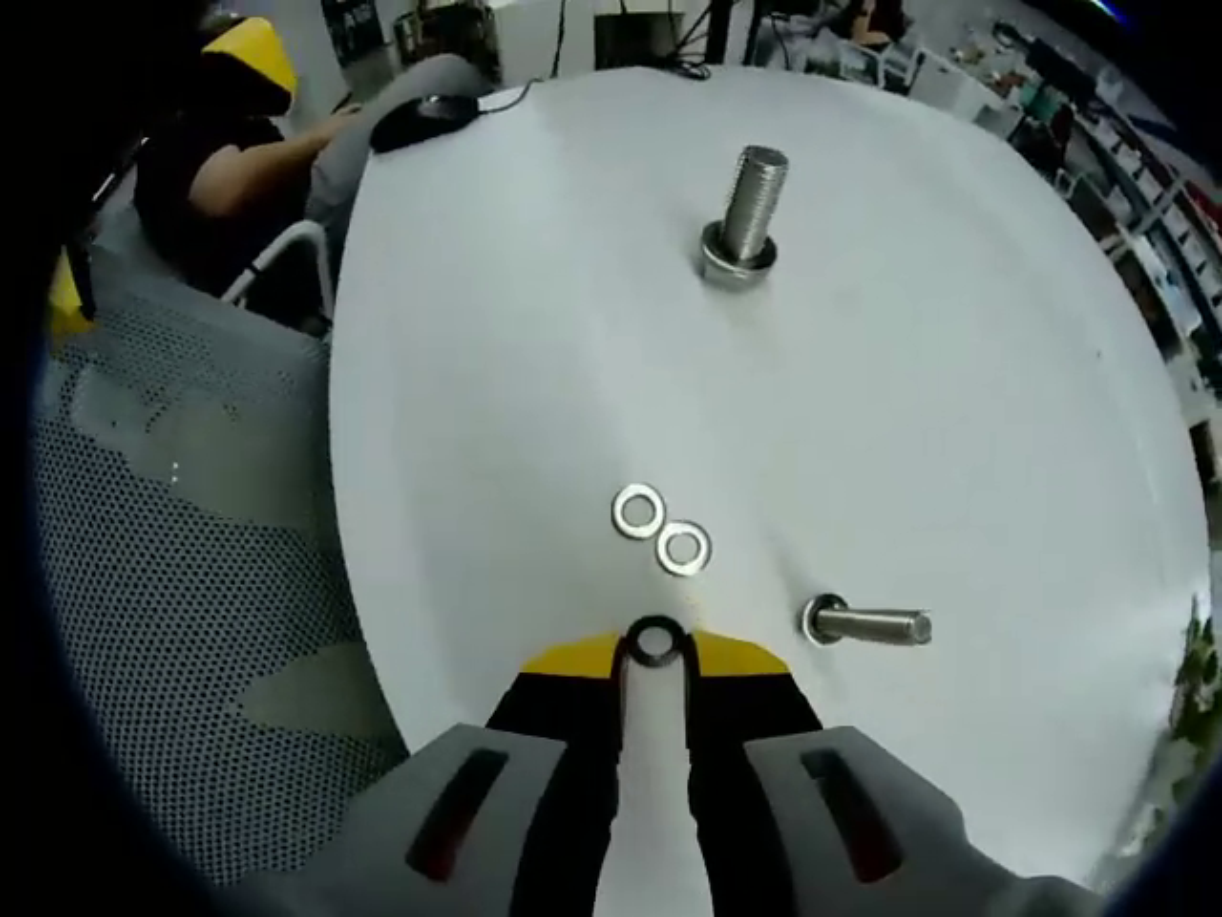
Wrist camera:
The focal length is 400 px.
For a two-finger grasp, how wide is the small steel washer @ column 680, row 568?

1.9 centimetres

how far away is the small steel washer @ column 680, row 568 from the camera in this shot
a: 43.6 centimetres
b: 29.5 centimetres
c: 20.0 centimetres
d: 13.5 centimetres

d

